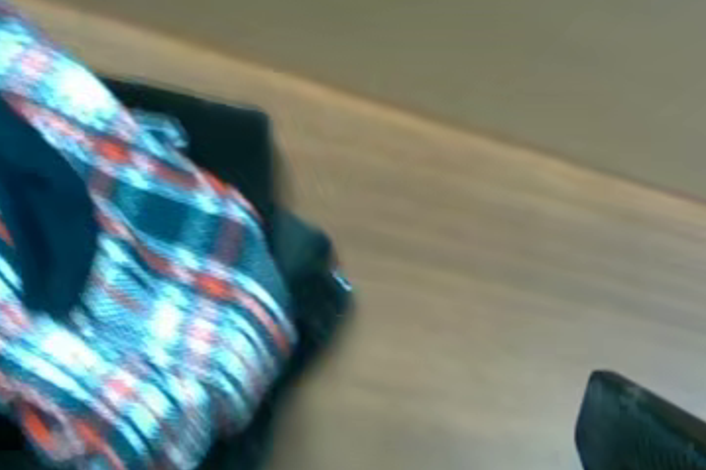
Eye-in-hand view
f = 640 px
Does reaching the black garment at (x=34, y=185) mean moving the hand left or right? left
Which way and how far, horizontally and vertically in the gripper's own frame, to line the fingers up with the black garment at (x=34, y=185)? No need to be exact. 3 inches to the left, then 1 inch down
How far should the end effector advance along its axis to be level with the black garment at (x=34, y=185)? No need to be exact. roughly 5 inches
